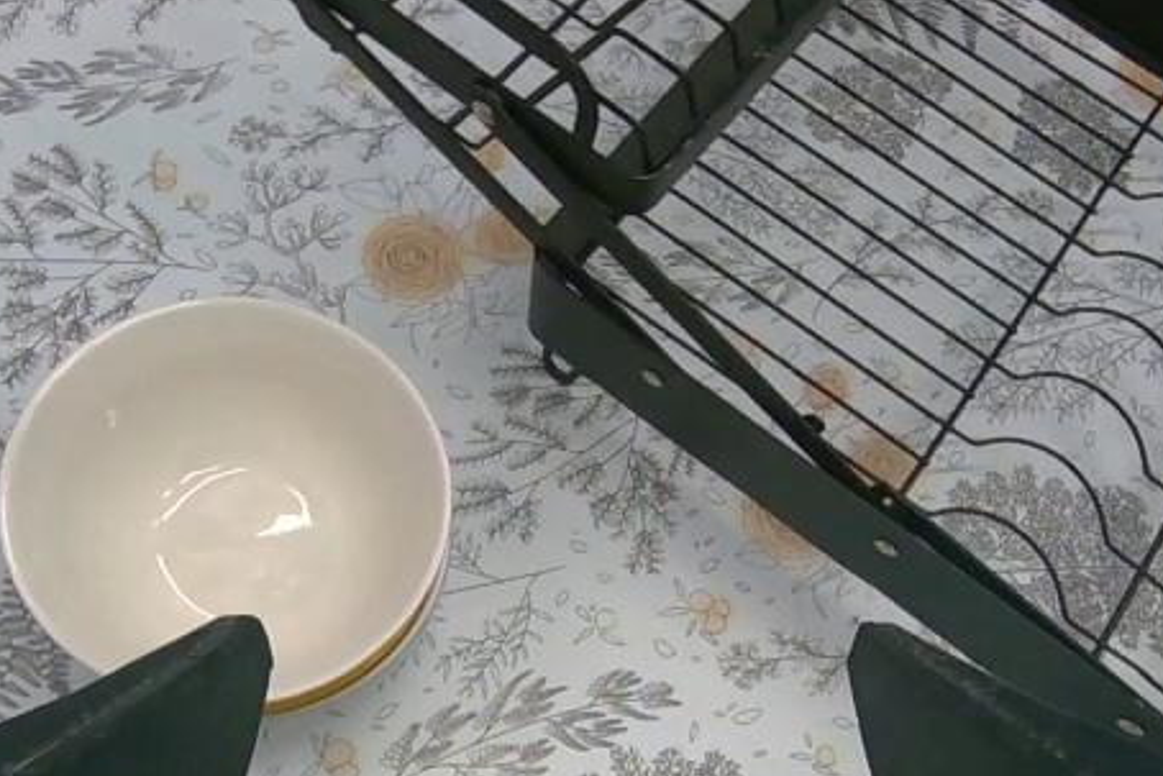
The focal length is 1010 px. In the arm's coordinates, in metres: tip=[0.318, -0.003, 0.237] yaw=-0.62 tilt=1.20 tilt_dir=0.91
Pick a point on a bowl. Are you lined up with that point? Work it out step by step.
Bowl: pixel (224, 459)
Where the gripper would land if it went straight down: (500, 764)
Error right in the image ≈ -0.089 m
Error up in the image ≈ 0.084 m
Image right, in the arm's axes = (cos(yaw), sin(yaw)) = (cos(-0.62), sin(-0.62)) = (0.814, -0.581)
Image up, in the arm's axes = (-sin(yaw), cos(yaw)) = (0.581, 0.814)
Move = error right × image right + error up × image up = -0.089 × (0.814, -0.581) + 0.084 × (0.581, 0.814) = (-0.024, 0.120) m
Target = tip + move = (0.318, -0.003) + (-0.024, 0.120) = (0.294, 0.117) m
Distance to move = √((-0.024)² + 0.120²) = 0.122 m
Lined up (within 0.02 m)? 0.122 ≥ 0.02, so no
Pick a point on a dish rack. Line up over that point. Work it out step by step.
Dish rack: pixel (908, 190)
Where the gripper would land if it went straight down: (500, 764)
Error right in the image ≈ 0.169 m
Error up in the image ≈ 0.245 m
Image right, in the arm's axes = (cos(yaw), sin(yaw)) = (cos(-0.62), sin(-0.62)) = (0.814, -0.581)
Image up, in the arm's axes = (-sin(yaw), cos(yaw)) = (0.581, 0.814)
Move = error right × image right + error up × image up = 0.169 × (0.814, -0.581) + 0.245 × (0.581, 0.814) = (0.280, 0.101) m
Target = tip + move = (0.318, -0.003) + (0.280, 0.101) = (0.598, 0.098) m
Distance to move = √(0.280² + 0.101²) = 0.298 m
Lined up before the move (within 0.02 m)? 0.298 ≥ 0.02, so no
